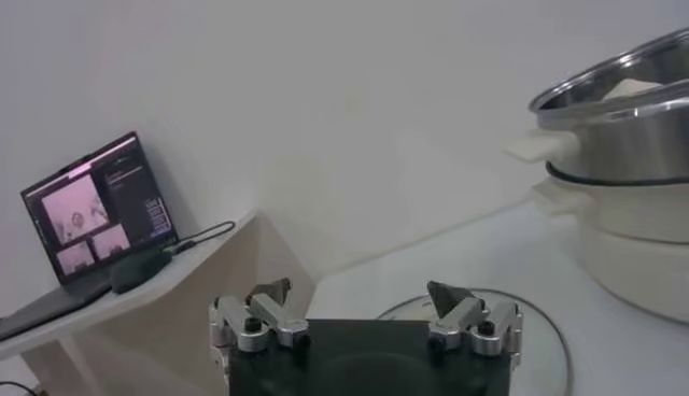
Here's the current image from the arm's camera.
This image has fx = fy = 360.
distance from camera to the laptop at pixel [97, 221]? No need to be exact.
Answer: I'd say 79 cm.
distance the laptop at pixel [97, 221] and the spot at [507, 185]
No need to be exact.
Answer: That's roughly 88 cm.
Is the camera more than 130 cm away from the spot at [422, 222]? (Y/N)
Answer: N
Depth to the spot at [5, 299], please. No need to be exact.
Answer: The camera is 94 cm from the spot at [5, 299].
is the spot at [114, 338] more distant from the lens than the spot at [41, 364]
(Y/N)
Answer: Y
